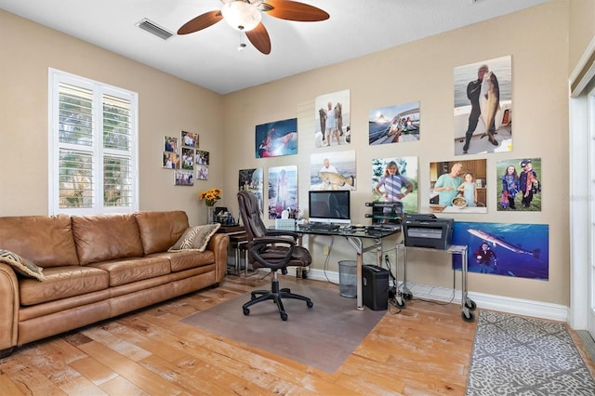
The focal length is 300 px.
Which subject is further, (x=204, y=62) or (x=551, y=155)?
(x=204, y=62)

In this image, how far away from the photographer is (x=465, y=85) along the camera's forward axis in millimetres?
3068

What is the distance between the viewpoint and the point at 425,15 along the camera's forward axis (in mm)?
2879

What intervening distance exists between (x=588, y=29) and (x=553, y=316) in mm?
2326

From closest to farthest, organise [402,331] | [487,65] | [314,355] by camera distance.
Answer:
[314,355], [402,331], [487,65]

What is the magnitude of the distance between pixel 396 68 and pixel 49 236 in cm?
402

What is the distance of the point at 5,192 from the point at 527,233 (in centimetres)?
493

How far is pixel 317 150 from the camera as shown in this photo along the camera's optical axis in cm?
405

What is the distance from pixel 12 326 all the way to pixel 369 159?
3537 mm

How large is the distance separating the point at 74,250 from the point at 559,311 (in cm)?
457

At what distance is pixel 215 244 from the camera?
3584 mm

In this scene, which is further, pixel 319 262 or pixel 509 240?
pixel 319 262

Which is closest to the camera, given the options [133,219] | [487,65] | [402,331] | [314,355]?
[314,355]

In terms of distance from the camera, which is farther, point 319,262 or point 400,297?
point 319,262

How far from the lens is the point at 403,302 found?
2.95 m

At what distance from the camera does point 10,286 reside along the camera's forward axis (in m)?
2.02

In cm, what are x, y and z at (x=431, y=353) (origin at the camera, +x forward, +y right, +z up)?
(207, 94, -109)

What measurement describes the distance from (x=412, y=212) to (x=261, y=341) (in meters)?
2.12

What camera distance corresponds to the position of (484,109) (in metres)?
2.97

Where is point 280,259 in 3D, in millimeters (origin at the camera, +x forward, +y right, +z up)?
(2775, -161, -580)

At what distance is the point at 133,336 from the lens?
92.8 inches

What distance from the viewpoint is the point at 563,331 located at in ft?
7.87

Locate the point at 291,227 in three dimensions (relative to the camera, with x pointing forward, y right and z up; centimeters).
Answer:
(366, -7, -36)
